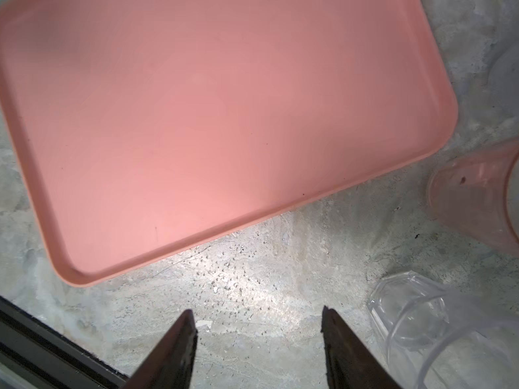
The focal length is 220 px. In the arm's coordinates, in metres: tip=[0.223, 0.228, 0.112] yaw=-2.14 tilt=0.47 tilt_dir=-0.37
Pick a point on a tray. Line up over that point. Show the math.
Tray: at (190, 117)
Spot straight below the gripper: (266, 254)
Offset right in the picture ≈ -0.073 m
Offset up in the picture ≈ 0.120 m
Picture right, in the arm's axes = (cos(yaw), sin(yaw)) = (cos(-2.14), sin(-2.14)) = (-0.539, -0.842)
Picture up, in the arm's axes = (-sin(yaw), cos(yaw)) = (0.842, -0.539)
Move = offset right × picture right + offset up × picture up = -0.073 × (-0.539, -0.842) + 0.120 × (0.842, -0.539) = (0.140, -0.003) m
Goal = tip + move = (0.223, 0.228) + (0.140, -0.003) = (0.363, 0.225) m
Length of the move = √(0.140² + (-0.003)²) = 0.140 m
Already lined up (within 0.02 m)? 0.140 ≥ 0.02, so no
